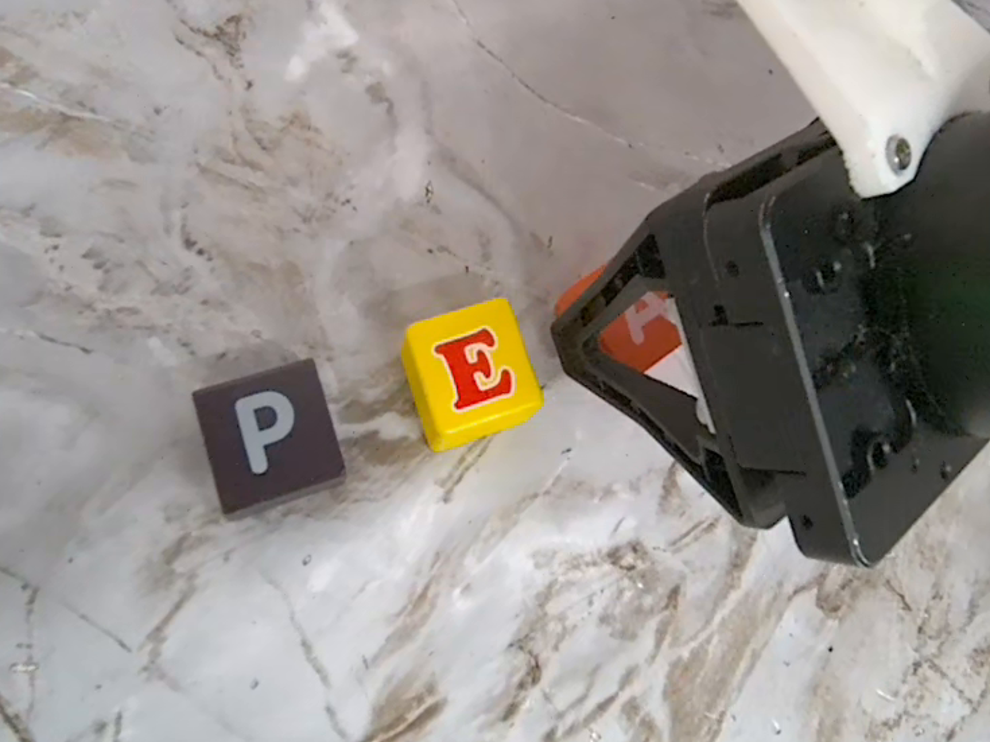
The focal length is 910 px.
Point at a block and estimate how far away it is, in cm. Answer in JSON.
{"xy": [469, 368], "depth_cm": 22.9}
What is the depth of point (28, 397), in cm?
22.1
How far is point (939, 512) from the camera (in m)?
0.274
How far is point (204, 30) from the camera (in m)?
0.257
